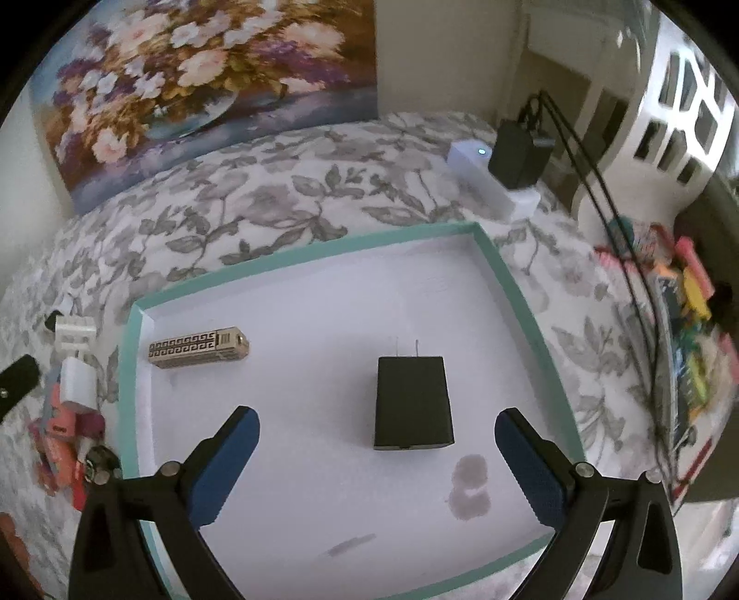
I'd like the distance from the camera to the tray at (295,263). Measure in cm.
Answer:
19.8
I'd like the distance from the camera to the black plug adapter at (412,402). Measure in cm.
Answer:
14.4
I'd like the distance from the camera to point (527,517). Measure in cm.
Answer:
13.5
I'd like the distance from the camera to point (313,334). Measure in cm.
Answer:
19.0
